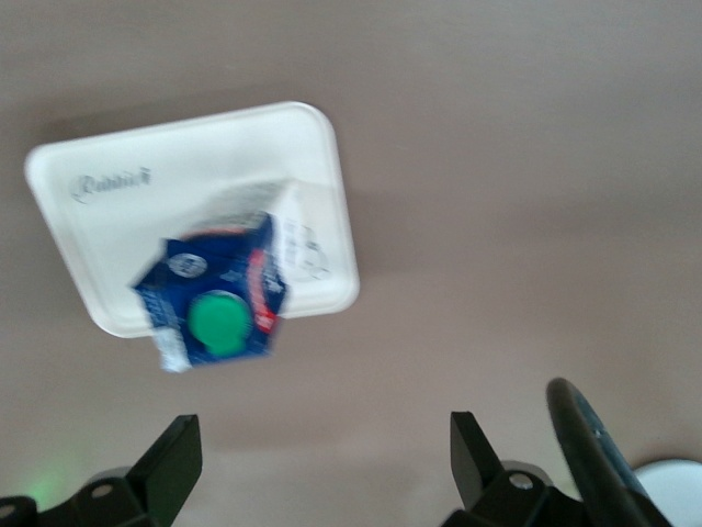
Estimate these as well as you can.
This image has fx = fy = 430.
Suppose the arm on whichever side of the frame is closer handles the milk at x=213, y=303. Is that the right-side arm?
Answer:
no
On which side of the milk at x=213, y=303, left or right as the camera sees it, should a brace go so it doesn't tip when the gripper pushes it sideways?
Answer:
left
